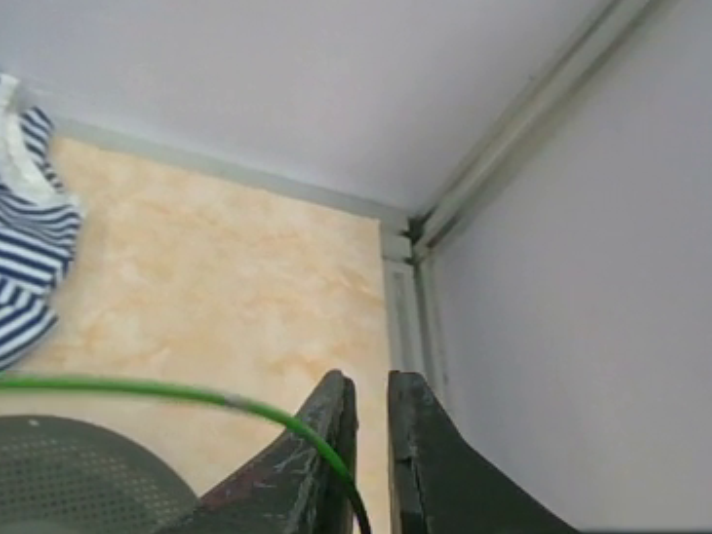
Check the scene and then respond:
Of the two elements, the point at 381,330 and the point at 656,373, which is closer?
the point at 656,373

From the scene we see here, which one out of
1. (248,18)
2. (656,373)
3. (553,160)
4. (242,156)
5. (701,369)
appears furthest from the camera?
(242,156)

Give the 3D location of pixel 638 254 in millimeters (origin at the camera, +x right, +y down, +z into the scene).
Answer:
(185, -8, 541)

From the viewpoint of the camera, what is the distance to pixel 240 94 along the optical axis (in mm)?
655

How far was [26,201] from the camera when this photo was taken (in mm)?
558

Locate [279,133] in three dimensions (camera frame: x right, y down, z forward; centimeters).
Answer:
(-6.1, -10.9, 69.1)

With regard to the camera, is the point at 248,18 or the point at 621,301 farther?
the point at 248,18

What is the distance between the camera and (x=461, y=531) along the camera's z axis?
0.252 feet

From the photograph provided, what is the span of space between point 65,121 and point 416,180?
29.3 centimetres

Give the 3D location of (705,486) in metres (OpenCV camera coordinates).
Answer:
(0.194, 0.122, 0.457)

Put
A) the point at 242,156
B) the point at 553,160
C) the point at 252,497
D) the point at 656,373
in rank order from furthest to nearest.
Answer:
the point at 242,156 → the point at 553,160 → the point at 656,373 → the point at 252,497

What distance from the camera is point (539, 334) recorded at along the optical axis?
0.620m

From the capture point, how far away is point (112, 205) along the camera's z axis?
616 mm

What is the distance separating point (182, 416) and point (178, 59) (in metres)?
0.260

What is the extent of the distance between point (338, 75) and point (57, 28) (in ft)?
0.661

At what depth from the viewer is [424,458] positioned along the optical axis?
0.099 meters

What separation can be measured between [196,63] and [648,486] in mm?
427

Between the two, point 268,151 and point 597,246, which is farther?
point 268,151

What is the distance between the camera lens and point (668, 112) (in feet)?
1.784

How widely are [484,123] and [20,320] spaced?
388 millimetres

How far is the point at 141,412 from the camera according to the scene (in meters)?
0.540

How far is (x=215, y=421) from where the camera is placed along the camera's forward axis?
1.838 feet

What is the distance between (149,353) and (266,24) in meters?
0.244
